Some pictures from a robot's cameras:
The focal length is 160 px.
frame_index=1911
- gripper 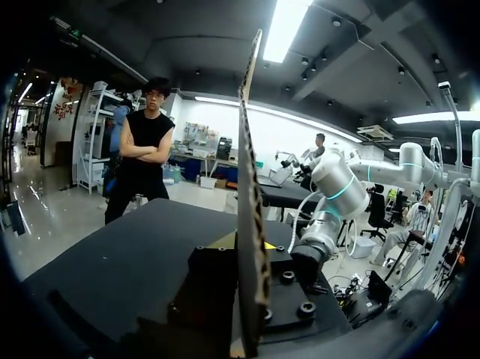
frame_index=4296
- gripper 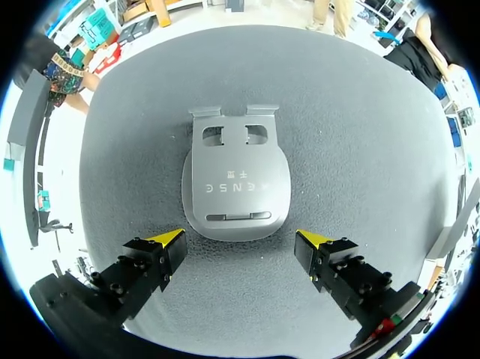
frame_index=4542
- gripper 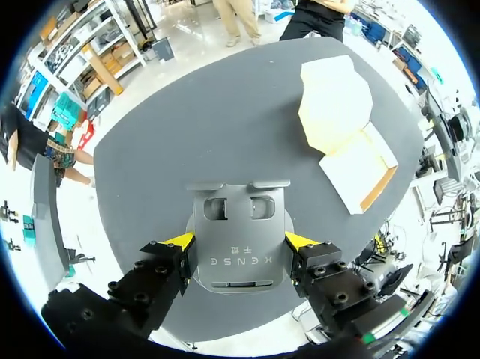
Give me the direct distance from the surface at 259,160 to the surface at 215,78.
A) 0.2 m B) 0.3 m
B

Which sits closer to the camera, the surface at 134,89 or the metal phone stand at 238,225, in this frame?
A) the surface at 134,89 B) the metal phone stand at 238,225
B

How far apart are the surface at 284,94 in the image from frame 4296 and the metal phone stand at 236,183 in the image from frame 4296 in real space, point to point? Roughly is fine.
0.1 m

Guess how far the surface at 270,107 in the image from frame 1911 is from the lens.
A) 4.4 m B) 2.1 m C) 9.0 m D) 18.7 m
A

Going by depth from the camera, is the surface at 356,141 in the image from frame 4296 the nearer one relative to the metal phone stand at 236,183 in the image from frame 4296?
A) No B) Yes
A

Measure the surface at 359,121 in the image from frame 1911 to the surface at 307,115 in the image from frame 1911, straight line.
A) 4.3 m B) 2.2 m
B

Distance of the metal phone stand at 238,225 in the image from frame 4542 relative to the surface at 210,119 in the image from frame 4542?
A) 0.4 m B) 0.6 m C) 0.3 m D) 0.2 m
C

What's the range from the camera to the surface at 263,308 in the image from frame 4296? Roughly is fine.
0.1 m

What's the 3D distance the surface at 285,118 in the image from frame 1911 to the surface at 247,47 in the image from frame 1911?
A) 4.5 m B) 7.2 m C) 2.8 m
C

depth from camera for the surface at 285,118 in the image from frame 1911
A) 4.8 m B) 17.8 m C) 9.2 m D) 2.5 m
A

